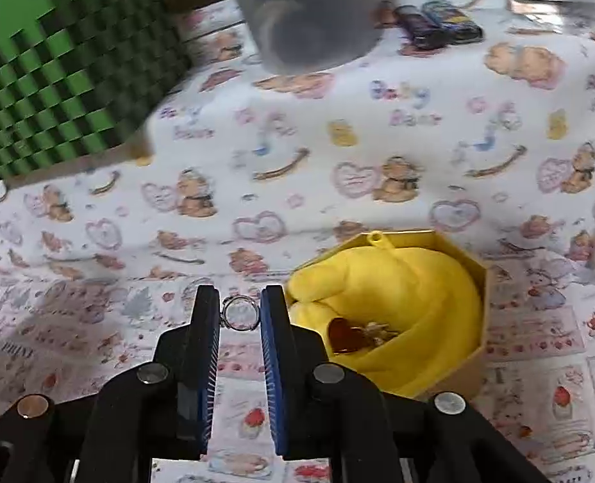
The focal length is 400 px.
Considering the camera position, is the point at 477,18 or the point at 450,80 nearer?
the point at 450,80

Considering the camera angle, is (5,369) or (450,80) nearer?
(450,80)

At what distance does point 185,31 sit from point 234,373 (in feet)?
0.89

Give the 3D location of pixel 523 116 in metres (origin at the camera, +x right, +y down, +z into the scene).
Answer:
(0.129, -0.064, 0.186)

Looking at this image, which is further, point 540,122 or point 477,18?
point 477,18

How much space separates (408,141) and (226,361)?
17.8 centimetres

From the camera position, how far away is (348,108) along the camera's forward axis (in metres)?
0.20

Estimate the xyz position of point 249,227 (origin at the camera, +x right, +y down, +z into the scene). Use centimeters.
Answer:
(-3.3, -0.9, 27.0)

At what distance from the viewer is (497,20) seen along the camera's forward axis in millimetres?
200

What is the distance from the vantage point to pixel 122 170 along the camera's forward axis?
252 millimetres

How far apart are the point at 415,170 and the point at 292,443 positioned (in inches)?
7.49

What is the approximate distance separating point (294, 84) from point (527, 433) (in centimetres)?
22.8

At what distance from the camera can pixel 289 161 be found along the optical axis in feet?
0.78

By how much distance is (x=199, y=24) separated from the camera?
0.925 ft

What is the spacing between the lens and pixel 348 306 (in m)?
0.24

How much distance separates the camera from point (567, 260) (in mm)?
238

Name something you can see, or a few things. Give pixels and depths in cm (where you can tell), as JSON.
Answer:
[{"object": "box", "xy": [464, 363], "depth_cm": 16.1}, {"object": "red heart", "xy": [345, 334], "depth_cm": 22.2}, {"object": "small silver ring", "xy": [240, 313]}]

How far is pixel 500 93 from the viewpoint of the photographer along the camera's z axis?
181 millimetres
